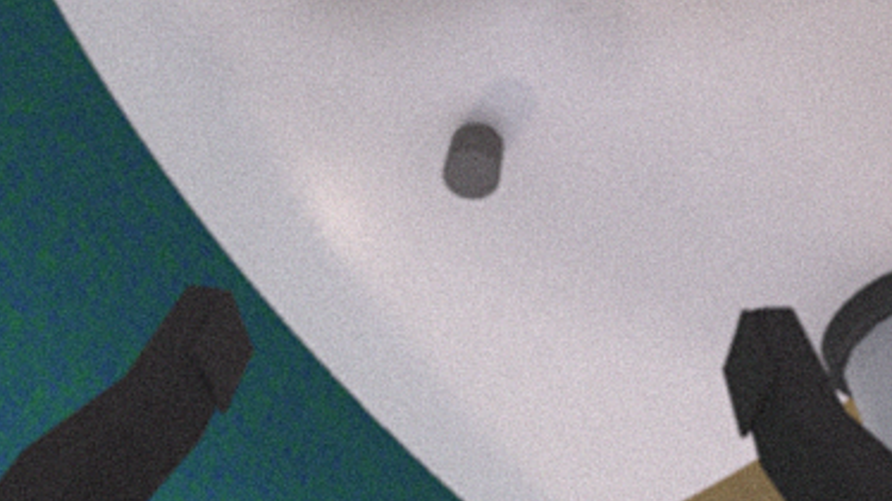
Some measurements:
Query: how far ahead of the gripper tips is the cap along its axis
Reply in plain English.
Result: Looks like 10.6 cm.
Query: Give the along-axis distance from the fingertip plane to the point at (738, 480). Reply in plain English.
Result: 13.3 cm from the fingertips.
Query: Hey, is the hand aimed at the cap to within about 1.2 cm?
Result: no
Query: Based on the hand-eye camera, up or down to aim at the point at (738, 480)? Reply in plain English.
Result: Shift down, then it points at the point at (738, 480).
Query: Which side of the fingers is the point at (738, 480) on, and how far over? Reply in plain English.
Result: Should be 15.2 cm right.
